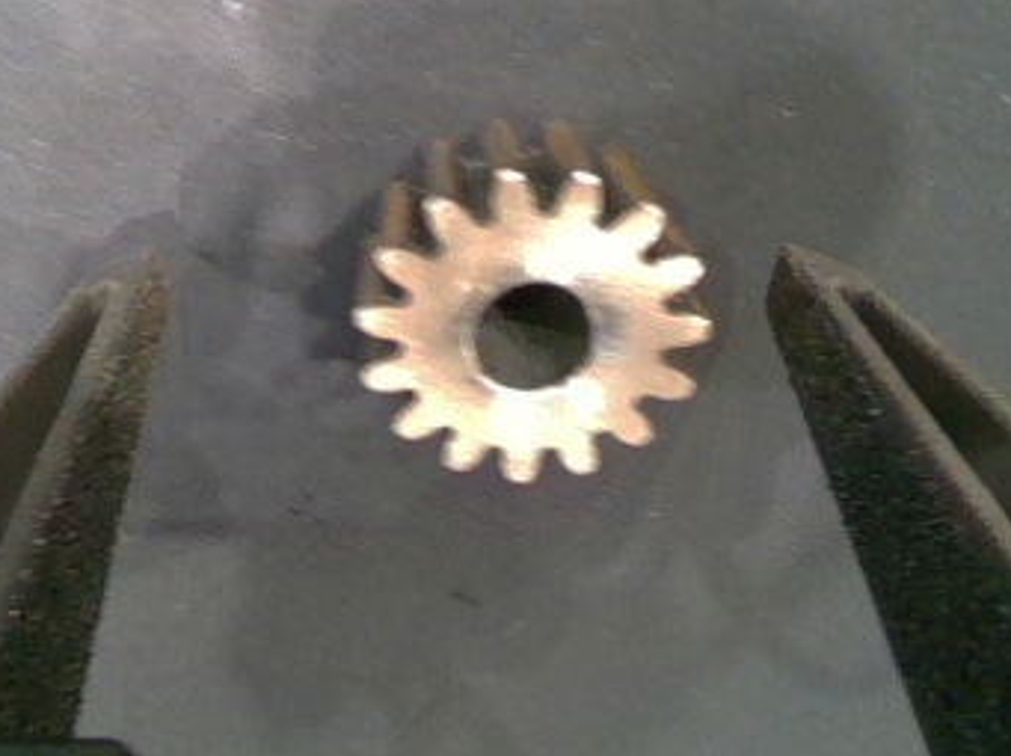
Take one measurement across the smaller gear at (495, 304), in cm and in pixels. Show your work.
Actual size ≈ 4.0 cm
Opposite edges: (357, 325), (700, 274)
Apparent size = √((700 − 357)² + (325 − 274)²) = 347 px
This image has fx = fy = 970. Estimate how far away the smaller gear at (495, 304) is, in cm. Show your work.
Distance = focal length × actual size / apparent size = 970 × 4.0 / 347 = 11.2 cm
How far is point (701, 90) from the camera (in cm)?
12.4
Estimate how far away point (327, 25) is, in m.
0.122
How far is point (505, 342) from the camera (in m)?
0.120
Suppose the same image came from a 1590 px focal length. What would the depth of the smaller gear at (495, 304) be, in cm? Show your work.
Distance = focal length × actual size / apparent size = 1590 × 4.0 / 347 = 18.3 cm
